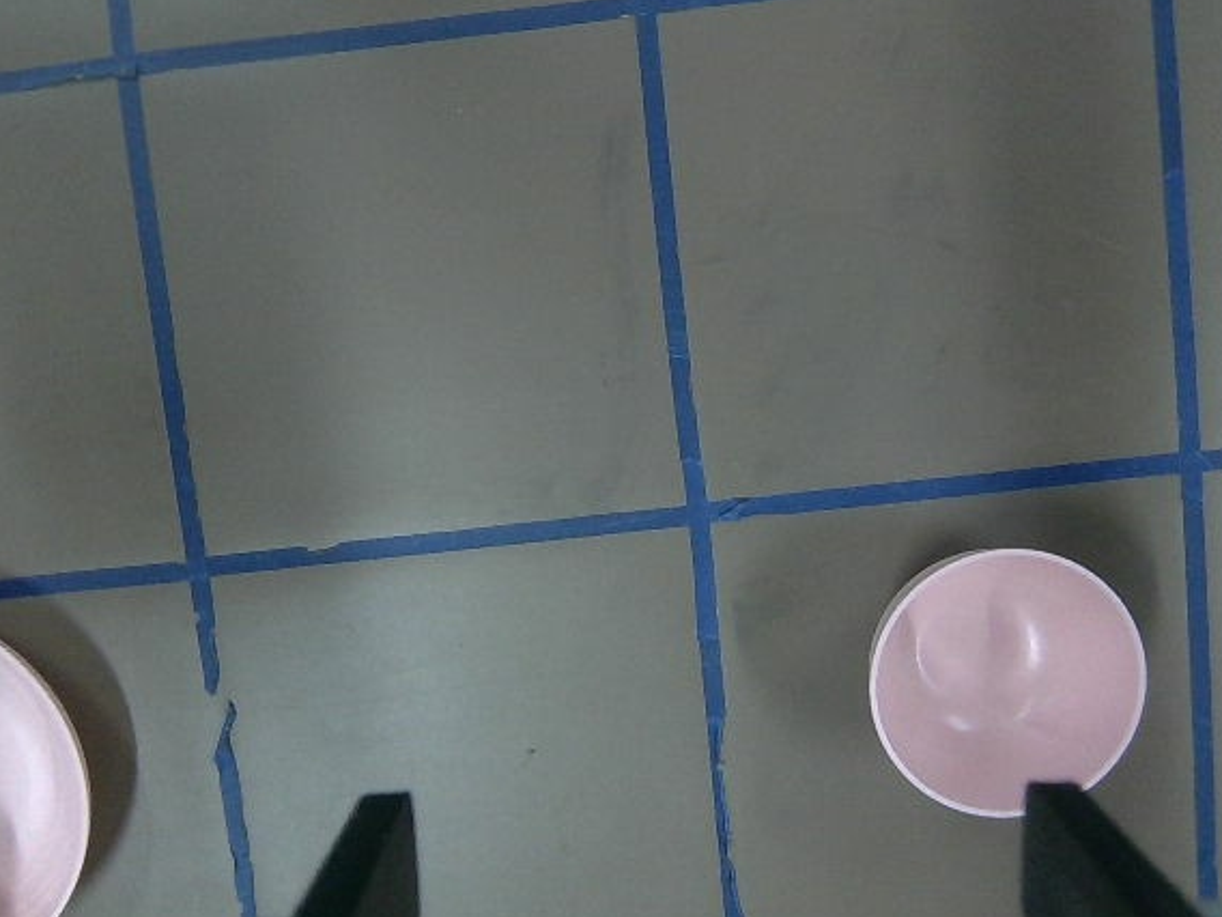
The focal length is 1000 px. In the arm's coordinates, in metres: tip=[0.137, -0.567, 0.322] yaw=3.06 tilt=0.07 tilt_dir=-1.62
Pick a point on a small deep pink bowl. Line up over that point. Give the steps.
Small deep pink bowl: at (1010, 657)
Spot straight below the gripper: (672, 547)
Gap right in the image ≈ 0.160 m
Gap up in the image ≈ -0.056 m
Image right, in the arm's axes = (cos(yaw), sin(yaw)) = (cos(3.06), sin(3.06)) = (-0.997, 0.082)
Image up, in the arm's axes = (-sin(yaw), cos(yaw)) = (-0.082, -0.997)
Move = gap right × image right + gap up × image up = 0.160 × (-0.997, 0.082) + (-0.056) × (-0.082, -0.997) = (-0.155, 0.069) m
Goal = tip + move = (0.137, -0.567) + (-0.155, 0.069) = (-0.018, -0.498) m
Length of the move = √((-0.155)² + 0.069²) = 0.170 m
Lined up before the move (within 0.02 m)? 0.170 ≥ 0.02, so no
